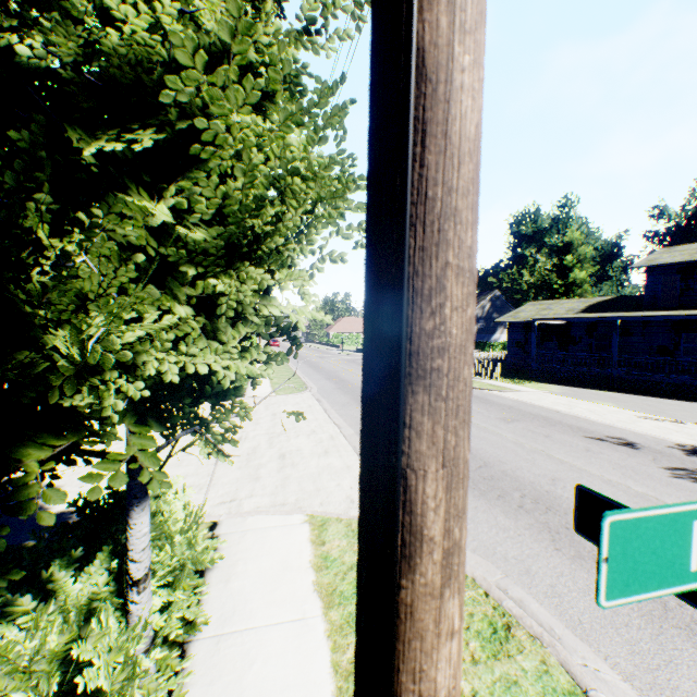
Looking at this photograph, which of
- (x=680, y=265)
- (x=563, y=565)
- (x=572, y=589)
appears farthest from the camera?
(x=680, y=265)

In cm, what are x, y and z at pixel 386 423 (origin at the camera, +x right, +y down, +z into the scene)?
(7, 13, 61)

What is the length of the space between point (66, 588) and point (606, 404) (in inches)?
752

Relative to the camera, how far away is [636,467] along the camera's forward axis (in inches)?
314

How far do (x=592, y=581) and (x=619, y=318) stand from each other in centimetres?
2221

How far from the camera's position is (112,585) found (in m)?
2.79

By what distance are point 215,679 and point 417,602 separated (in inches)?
132

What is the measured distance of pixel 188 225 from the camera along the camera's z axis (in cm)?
208

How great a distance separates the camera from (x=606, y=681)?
2.99 metres

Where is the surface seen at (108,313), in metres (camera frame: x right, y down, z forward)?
(-1.09, -0.16, 1.58)

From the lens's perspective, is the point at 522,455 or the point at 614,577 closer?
the point at 614,577

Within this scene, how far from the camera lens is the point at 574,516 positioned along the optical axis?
1.26 metres

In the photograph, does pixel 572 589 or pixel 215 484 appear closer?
pixel 572 589

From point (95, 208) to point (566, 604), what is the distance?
550 centimetres

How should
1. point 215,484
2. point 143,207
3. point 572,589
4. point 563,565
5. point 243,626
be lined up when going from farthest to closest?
point 215,484
point 563,565
point 572,589
point 243,626
point 143,207

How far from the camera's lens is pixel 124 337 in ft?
5.77

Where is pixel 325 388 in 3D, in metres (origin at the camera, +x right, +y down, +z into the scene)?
(-1.25, 2.11, 18.53)

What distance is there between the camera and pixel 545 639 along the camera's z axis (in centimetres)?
325

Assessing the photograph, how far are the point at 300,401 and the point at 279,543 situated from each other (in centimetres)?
1005

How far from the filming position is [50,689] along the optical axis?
2.00 meters

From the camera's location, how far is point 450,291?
58 centimetres

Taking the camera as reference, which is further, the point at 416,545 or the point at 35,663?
the point at 35,663

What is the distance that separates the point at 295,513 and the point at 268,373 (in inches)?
168
